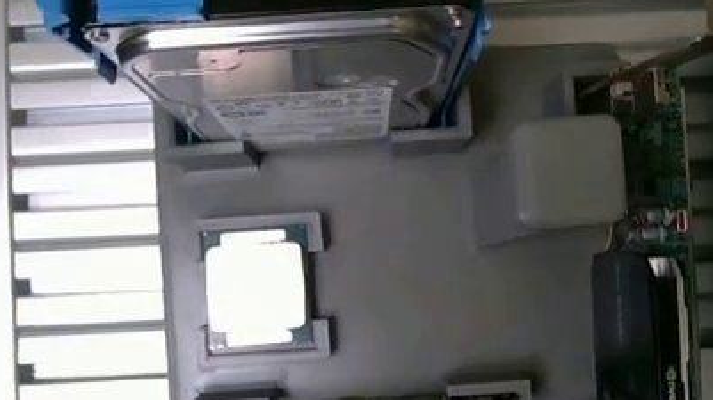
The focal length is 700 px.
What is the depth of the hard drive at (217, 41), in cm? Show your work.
Physical size ≈ 11.1 cm
Endpoints: (72, 43), (481, 40)
Size in pixels = √((481 − 72)² + (43 − 40)²) = 409 px
Distance from the camera = focal length × physical size / size in pixels = 700 × 11.1 / 409 = 19.0 cm
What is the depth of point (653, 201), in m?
0.259
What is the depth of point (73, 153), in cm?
33.1
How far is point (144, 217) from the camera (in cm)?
32.8
